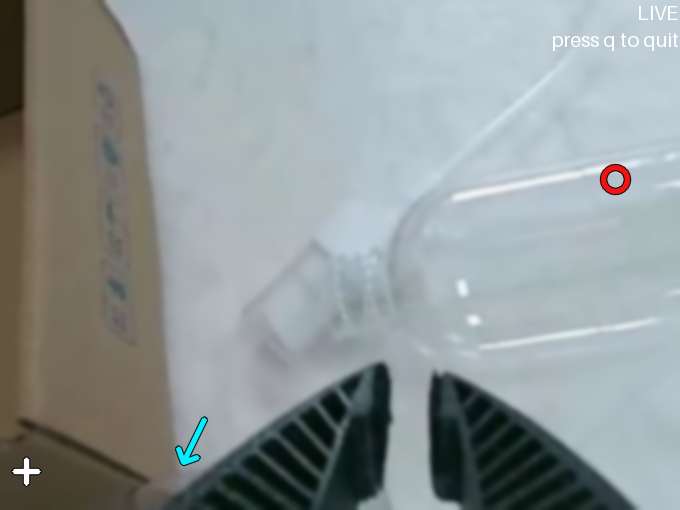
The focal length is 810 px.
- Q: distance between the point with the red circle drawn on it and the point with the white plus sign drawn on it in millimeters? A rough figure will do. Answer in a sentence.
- The point with the red circle drawn on it and the point with the white plus sign drawn on it sit about 149 mm from each other.
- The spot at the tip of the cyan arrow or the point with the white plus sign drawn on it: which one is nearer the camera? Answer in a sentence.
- Of the spot at the tip of the cyan arrow and the point with the white plus sign drawn on it, the shallower in depth is the point with the white plus sign drawn on it.
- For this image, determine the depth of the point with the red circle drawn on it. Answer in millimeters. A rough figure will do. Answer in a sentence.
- In camera coordinates, the point with the red circle drawn on it has a depth of 204 mm.
